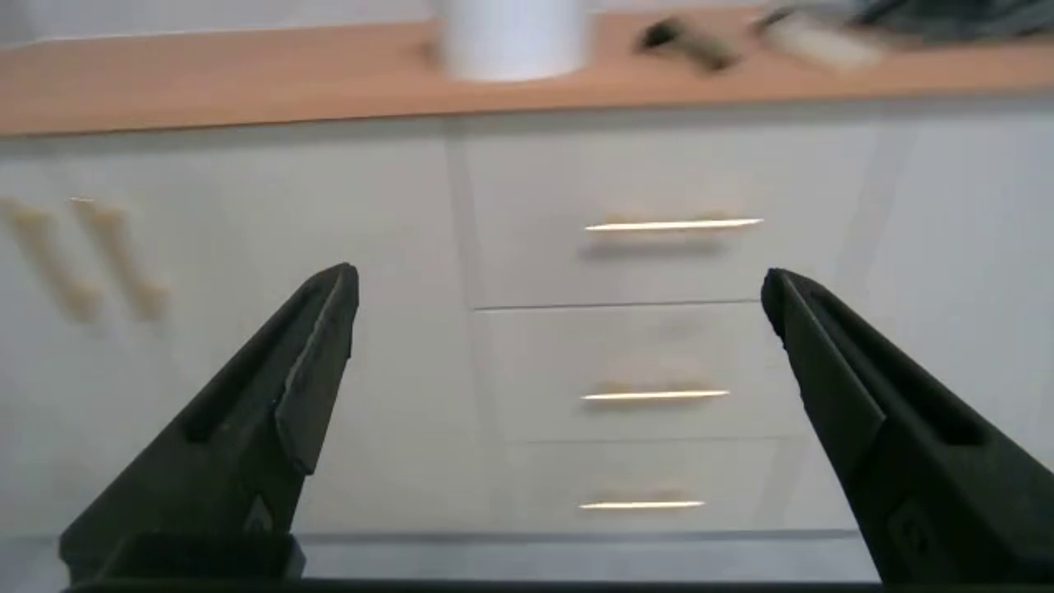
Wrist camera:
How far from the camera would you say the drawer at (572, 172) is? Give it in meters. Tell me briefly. 0.515 metres.
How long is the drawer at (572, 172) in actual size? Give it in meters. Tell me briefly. It measures roughly 0.383 metres.
